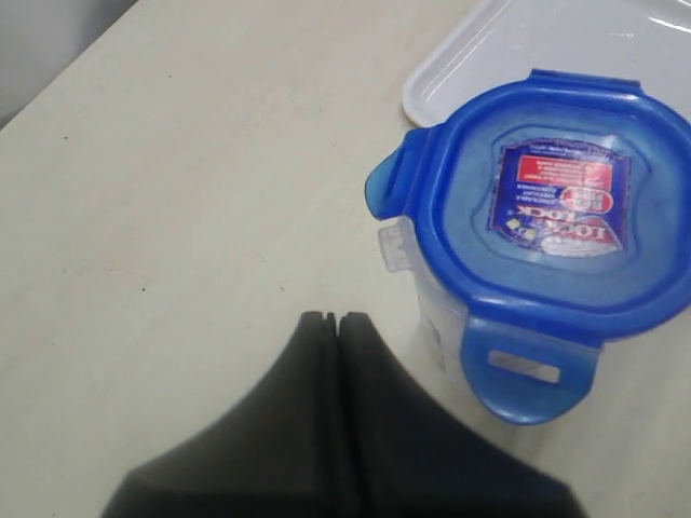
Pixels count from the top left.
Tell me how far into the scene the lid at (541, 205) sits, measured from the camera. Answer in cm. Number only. 15
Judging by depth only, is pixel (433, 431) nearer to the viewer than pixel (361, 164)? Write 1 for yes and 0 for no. 1
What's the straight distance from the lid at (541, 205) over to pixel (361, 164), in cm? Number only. 23
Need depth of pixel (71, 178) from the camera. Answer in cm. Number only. 42
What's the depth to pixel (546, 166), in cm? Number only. 16
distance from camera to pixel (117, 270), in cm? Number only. 37
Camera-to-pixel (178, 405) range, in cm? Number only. 32
